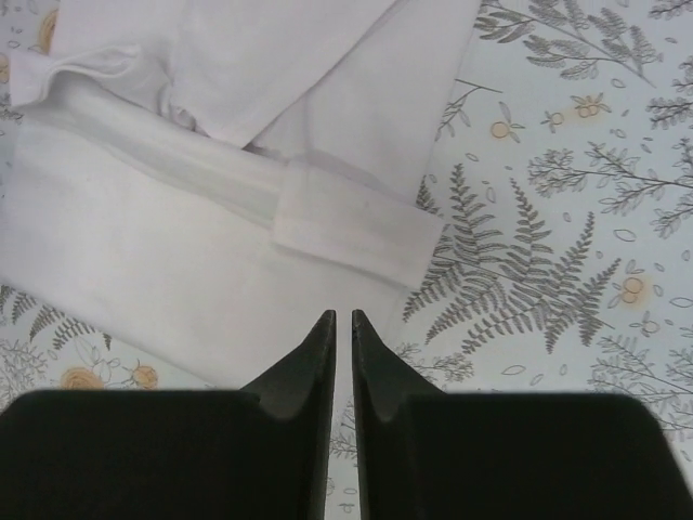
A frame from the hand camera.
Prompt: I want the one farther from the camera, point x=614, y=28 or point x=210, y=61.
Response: Point x=210, y=61

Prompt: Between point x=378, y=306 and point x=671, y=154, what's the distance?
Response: 165 millimeters

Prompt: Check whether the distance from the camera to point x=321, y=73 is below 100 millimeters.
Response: No

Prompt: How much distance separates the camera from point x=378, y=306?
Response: 246 millimeters

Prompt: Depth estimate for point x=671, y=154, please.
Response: 204 millimeters

